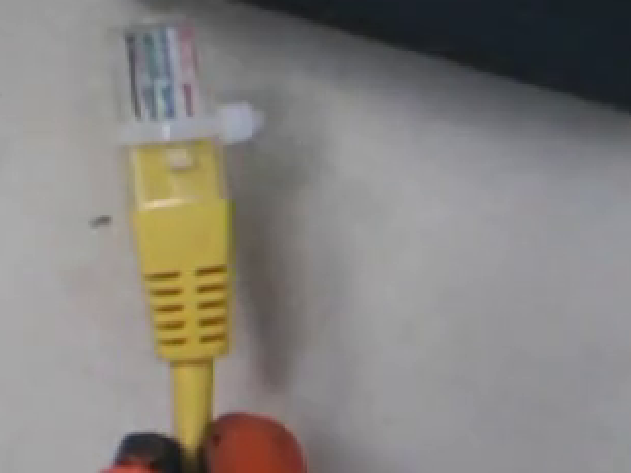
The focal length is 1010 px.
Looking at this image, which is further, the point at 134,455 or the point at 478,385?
the point at 478,385

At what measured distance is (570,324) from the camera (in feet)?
0.511

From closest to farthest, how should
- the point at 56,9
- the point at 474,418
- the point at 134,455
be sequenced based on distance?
the point at 134,455 < the point at 56,9 < the point at 474,418

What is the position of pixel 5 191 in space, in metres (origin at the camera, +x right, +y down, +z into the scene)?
(-0.043, -0.006, 0.138)

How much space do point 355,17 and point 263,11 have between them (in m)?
0.026

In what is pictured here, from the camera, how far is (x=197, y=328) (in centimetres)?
11.4

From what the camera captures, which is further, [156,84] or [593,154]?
[593,154]

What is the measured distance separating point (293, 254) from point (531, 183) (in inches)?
1.40

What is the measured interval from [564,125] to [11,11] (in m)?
0.080

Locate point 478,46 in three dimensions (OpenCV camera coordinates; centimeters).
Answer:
(1.9, -2.2, 12.1)

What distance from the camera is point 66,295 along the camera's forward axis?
5.58 inches

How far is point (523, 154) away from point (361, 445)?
0.160 ft

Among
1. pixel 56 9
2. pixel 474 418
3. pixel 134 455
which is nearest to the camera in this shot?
pixel 134 455

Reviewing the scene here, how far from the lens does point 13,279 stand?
14.0 centimetres

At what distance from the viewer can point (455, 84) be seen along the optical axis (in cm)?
14.7

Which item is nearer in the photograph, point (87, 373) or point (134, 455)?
point (134, 455)

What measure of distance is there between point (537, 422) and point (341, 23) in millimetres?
70

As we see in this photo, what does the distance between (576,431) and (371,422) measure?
0.102 feet

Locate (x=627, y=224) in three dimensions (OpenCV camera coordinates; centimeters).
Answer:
(4.5, -0.2, 15.5)

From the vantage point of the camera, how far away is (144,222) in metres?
0.111

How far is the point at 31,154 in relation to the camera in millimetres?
138

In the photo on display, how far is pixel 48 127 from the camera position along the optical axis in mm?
138

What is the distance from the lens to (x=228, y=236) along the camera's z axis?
114 millimetres
